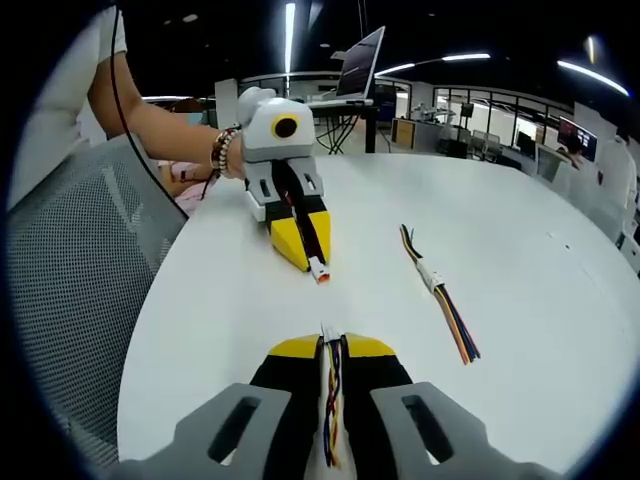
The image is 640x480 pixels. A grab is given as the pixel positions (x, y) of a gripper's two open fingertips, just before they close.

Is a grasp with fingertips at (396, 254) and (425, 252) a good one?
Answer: No

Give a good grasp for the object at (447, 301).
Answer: [[415, 286], [445, 279]]

